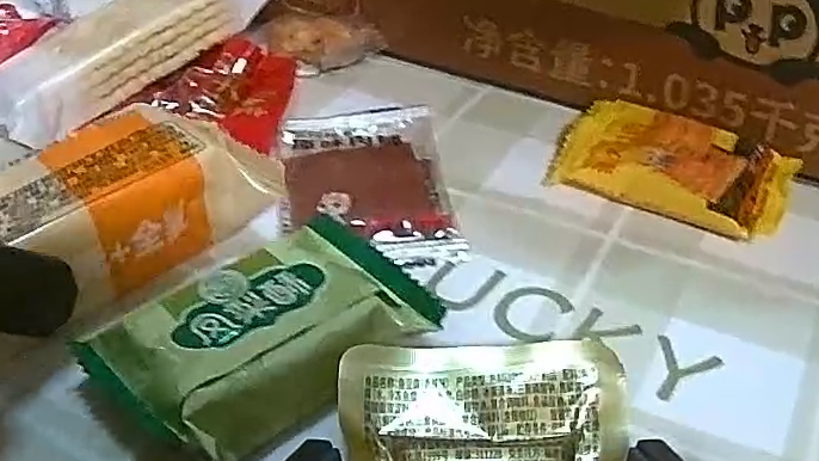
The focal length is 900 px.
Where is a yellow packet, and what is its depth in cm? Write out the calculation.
Pixel: (675, 166)
Edges: (564, 134), (786, 200)
Size in the image = sqrt((786 - 564)**2 + (200 - 134)**2) = 232 px
Actual size ~ 6.8 cm
Distance from the camera = focal length * actual size / size in the image = 900 * 6.8 / 232 = 26.4 cm
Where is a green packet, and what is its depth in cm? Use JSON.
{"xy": [231, 360], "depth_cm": 17.3}
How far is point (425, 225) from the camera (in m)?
0.235
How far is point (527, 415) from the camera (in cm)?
13.7
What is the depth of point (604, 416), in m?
0.138
